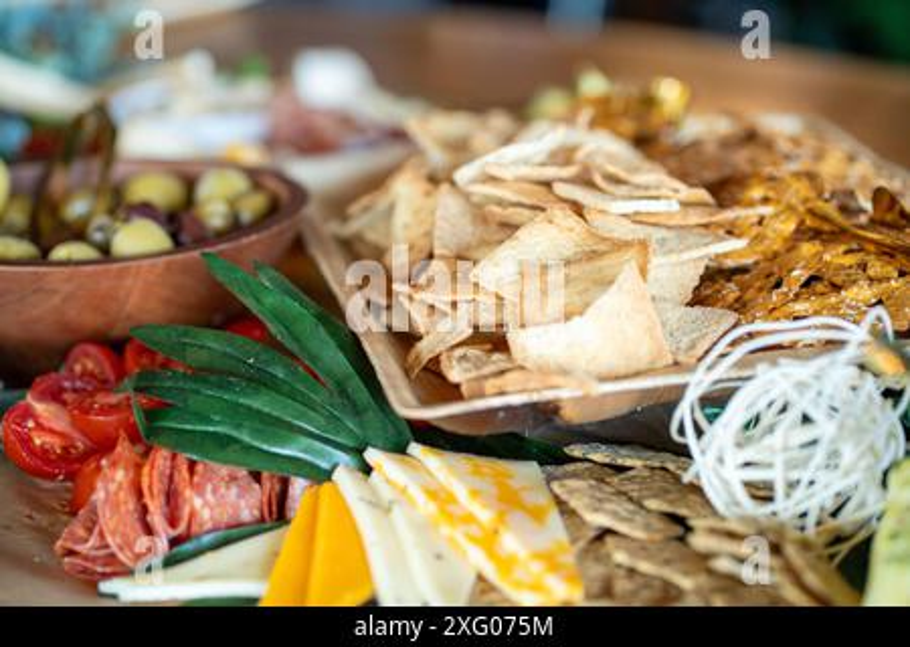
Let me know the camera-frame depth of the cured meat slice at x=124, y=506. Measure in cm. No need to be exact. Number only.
53
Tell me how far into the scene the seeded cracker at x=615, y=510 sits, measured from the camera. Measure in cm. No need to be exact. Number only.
50
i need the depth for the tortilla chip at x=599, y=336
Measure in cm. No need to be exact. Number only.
52
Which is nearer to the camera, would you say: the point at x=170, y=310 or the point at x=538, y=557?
point at x=538, y=557
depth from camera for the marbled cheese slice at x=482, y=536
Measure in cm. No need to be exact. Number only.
49
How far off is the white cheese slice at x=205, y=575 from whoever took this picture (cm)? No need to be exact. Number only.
50
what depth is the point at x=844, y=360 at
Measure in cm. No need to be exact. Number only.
51
